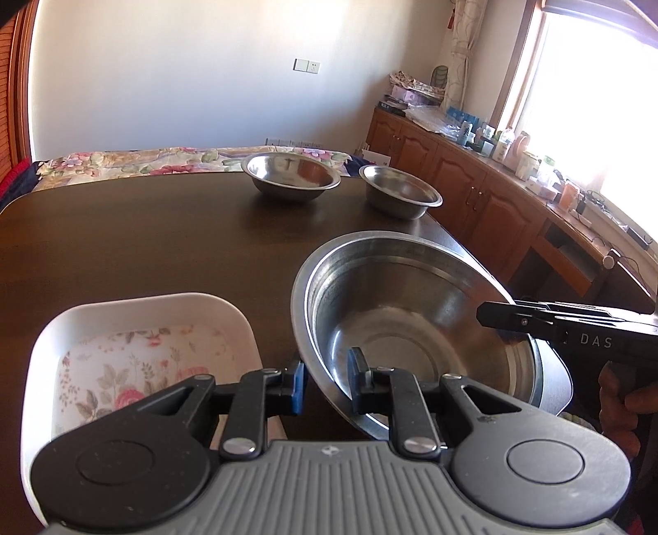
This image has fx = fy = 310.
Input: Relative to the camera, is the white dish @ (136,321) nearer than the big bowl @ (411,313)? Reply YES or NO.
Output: YES
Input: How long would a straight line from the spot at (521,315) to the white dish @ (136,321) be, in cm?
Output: 25.8 centimeters
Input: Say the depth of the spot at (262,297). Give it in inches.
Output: 10.2 inches
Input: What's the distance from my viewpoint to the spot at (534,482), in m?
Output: 0.043 meters
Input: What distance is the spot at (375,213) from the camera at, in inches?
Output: 17.0 inches
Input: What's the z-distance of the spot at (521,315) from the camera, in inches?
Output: 6.9 inches
